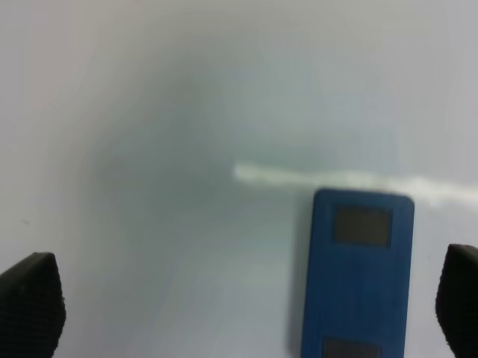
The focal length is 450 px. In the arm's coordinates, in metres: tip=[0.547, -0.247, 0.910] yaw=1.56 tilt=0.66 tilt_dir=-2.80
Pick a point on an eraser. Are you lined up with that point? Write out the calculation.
Eraser: at (358, 277)
Where the gripper would land, going straight down: (310, 289)
Gap right in the image: about 0.026 m
Gap up in the image: about 0.006 m
Image right, in the arm's axes = (cos(yaw), sin(yaw)) = (cos(1.56), sin(1.56)) = (0.011, 1.000)
Image up, in the arm's axes = (-sin(yaw), cos(yaw)) = (-1.000, 0.011)
Move = gap right * image right + gap up * image up = 0.026 * (0.011, 1.000) + 0.006 * (-1.000, 0.011) = (-0.006, 0.026) m
Goal = tip + move = (0.547, -0.247) + (-0.006, 0.026) = (0.541, -0.221) m
Length of the move = sqrt((-0.006)^2 + 0.026^2) = 0.027 m
Lined up (within 0.02 m)? 0.027 >= 0.02, so no
